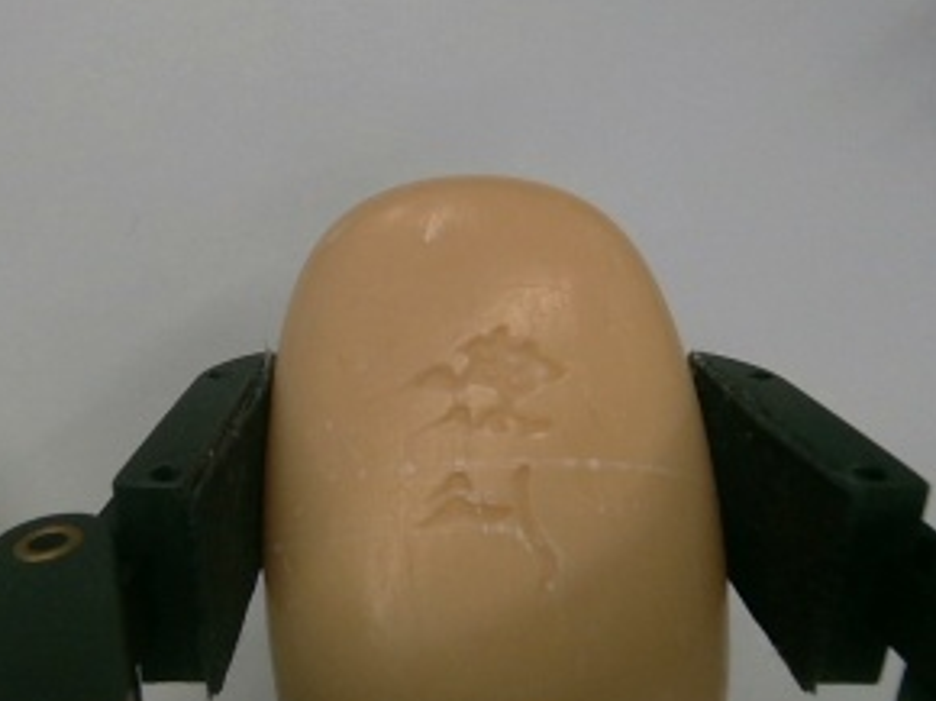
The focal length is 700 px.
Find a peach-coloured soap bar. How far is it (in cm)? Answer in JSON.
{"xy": [495, 563], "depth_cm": 7.2}
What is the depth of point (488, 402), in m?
0.08
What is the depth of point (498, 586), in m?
0.07
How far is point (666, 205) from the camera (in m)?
0.21
